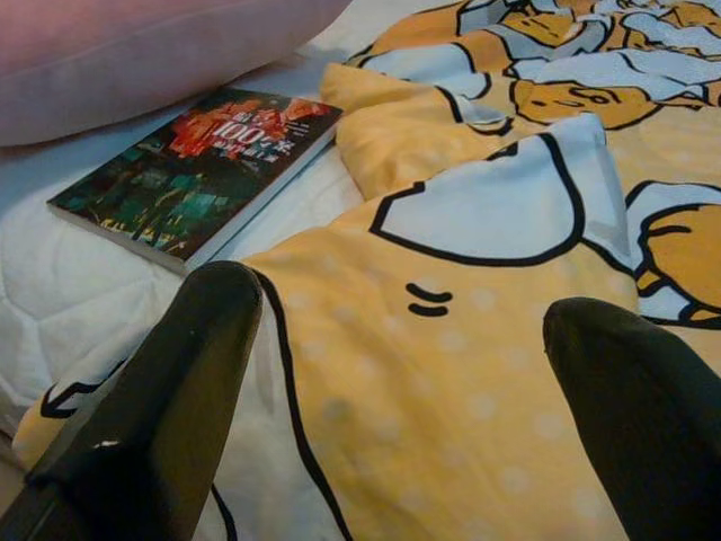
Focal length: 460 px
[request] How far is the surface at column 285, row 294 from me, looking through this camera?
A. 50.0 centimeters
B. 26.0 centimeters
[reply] B. 26.0 centimeters
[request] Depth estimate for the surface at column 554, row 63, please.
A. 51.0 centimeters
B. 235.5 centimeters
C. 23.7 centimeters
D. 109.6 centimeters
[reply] A. 51.0 centimeters
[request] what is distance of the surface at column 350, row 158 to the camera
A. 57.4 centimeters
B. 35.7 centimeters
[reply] B. 35.7 centimeters
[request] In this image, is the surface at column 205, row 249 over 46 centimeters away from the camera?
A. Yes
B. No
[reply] B. No
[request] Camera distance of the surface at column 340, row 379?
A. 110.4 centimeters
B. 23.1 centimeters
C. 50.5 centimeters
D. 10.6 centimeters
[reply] B. 23.1 centimeters
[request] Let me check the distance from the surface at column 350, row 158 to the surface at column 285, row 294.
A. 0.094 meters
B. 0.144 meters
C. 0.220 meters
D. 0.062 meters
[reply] B. 0.144 meters
